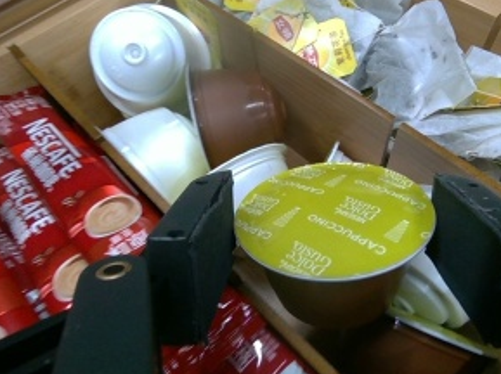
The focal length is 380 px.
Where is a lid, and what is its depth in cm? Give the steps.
Location: (337, 219)
Opposite edges: (236, 221), (434, 221)
Size in pixels = 434 - 236 = 198 px
Actual size: about 4.5 cm
Depth = focal length * actual size / size in pixels = 380 * 4.5 / 198 = 8.6 cm
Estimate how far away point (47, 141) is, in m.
0.130
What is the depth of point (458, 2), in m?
0.152
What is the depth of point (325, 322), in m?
0.088
